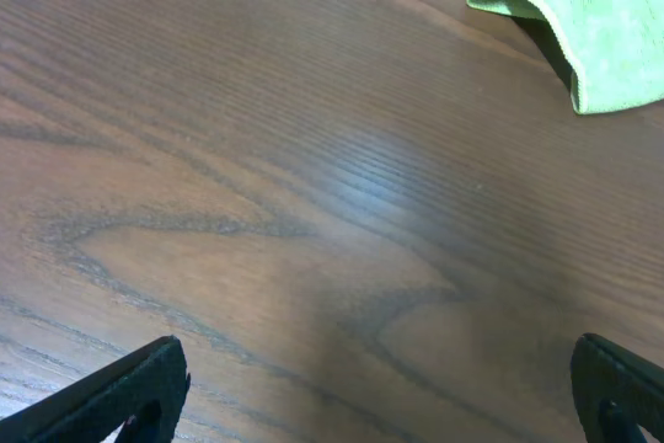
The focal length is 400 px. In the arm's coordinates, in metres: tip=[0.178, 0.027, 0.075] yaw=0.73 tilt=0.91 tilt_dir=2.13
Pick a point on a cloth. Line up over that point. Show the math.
Cloth: pixel (651, 49)
Going straight down, the gripper lands at: (330, 388)
Offset right in the picture ≈ 0.205 m
Offset up in the picture ≈ 0.215 m
Picture right, in the arm's axes = (cos(yaw), sin(yaw)) = (cos(0.73), sin(0.73)) = (0.745, 0.667)
Picture up, in the arm's axes = (-sin(yaw), cos(yaw)) = (-0.667, 0.745)
Move = offset right × picture right + offset up × picture up = 0.205 × (0.745, 0.667) + 0.215 × (-0.667, 0.745) = (0.009, 0.297) m
Target = tip + move = (0.178, 0.027) + (0.009, 0.297) = (0.187, 0.324) m
Length of the move = √(0.009² + 0.297²) = 0.297 m
Lined up before moving (within 0.02 m)? 0.297 ≥ 0.02, so no
